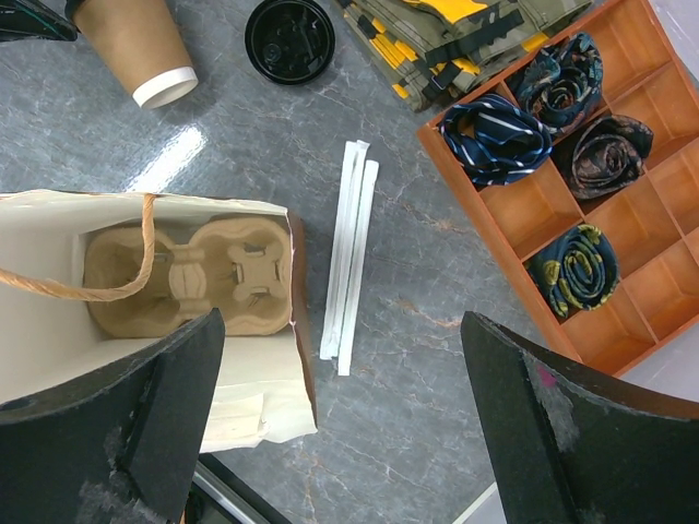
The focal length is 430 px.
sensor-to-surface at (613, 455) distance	66 mm
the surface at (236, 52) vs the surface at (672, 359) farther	the surface at (672, 359)
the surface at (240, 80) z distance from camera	448 mm
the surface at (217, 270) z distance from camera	410 mm
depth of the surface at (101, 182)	444 mm
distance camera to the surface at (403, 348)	490 mm
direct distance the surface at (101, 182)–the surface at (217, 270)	165 mm
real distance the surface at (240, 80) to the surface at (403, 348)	343 mm
